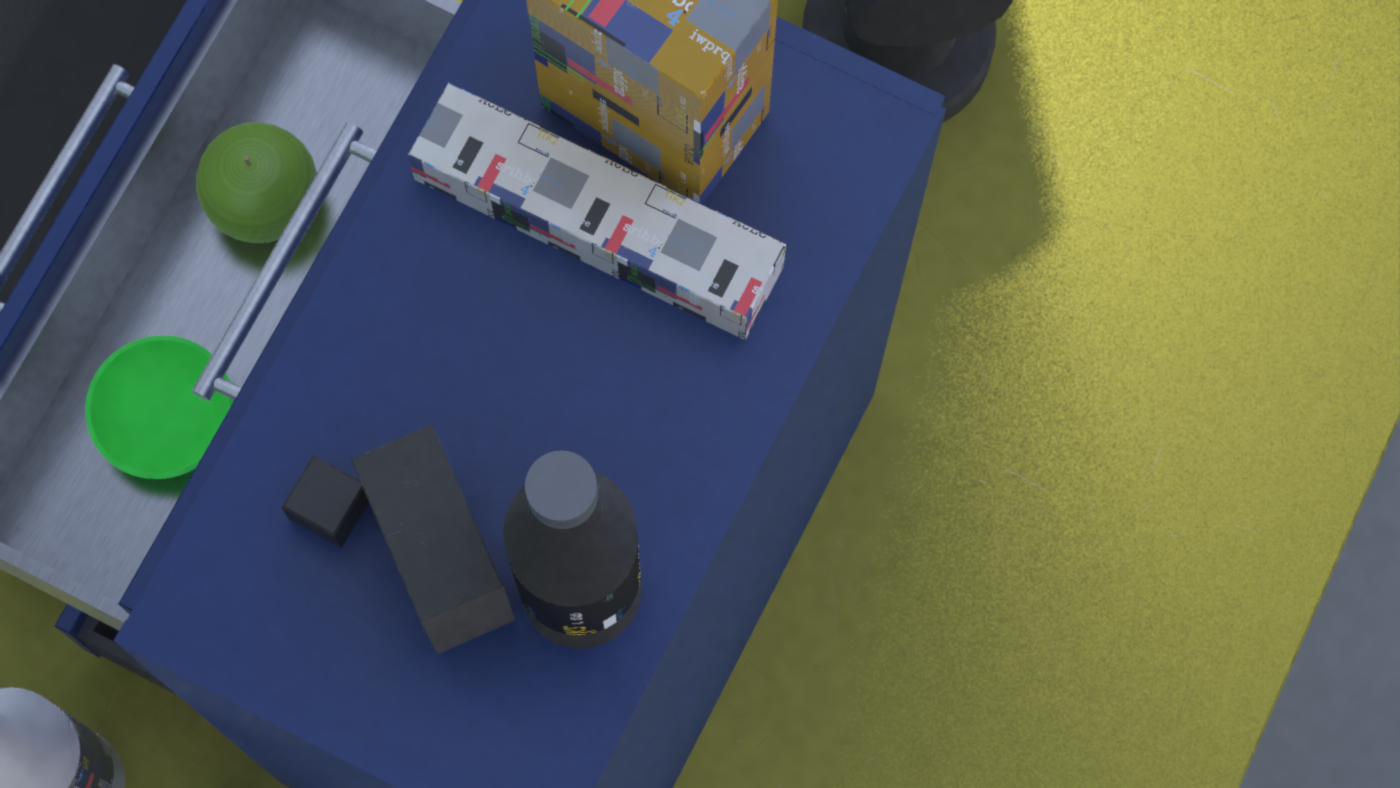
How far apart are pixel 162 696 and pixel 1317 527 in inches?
32.59

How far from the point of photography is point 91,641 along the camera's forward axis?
6.163 feet

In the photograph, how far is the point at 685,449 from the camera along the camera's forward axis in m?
1.410

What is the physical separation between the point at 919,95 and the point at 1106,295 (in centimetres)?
61.7

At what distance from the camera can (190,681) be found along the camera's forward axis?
1.384 m

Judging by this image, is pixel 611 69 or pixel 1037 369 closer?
pixel 611 69

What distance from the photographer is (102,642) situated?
6.163 feet

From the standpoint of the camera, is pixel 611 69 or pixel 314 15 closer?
pixel 611 69

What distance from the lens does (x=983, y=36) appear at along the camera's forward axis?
2.055 meters

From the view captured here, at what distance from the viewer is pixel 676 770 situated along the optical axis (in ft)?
6.221

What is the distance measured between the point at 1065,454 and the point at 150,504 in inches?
27.40

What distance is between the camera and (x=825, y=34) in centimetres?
205.5

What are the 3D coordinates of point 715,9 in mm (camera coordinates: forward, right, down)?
(1299, 7, -179)

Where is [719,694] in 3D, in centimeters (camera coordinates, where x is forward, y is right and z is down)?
(195.2, 1.4, 21.0)

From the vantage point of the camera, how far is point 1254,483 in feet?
6.582

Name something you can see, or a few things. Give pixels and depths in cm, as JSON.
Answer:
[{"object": "box", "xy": [433, 539], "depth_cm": 130.6}]

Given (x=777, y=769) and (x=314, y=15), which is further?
(x=777, y=769)

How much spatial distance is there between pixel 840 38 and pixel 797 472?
1.633 ft
